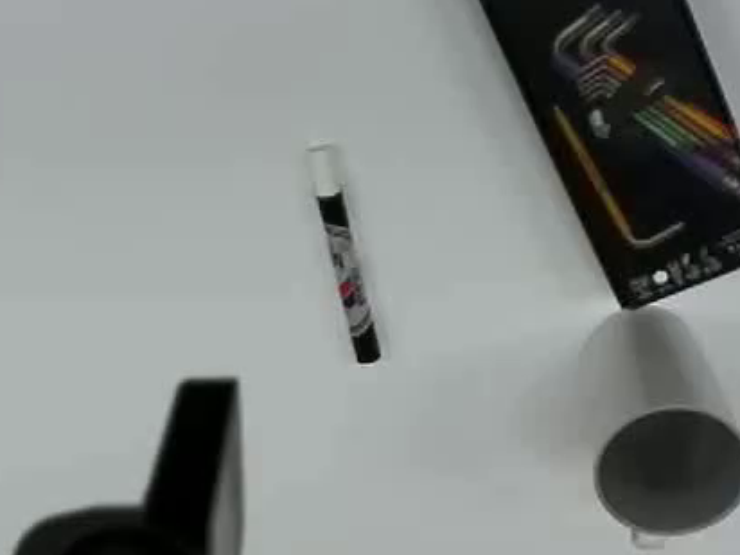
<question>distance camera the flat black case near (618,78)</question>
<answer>roughly 71.4 cm</answer>
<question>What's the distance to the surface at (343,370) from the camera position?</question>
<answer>roughly 84.6 cm</answer>
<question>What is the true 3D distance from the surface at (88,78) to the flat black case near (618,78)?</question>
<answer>roughly 30.3 cm</answer>
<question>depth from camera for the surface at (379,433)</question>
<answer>roughly 86.6 cm</answer>
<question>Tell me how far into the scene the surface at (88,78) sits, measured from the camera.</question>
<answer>roughly 76.6 cm</answer>
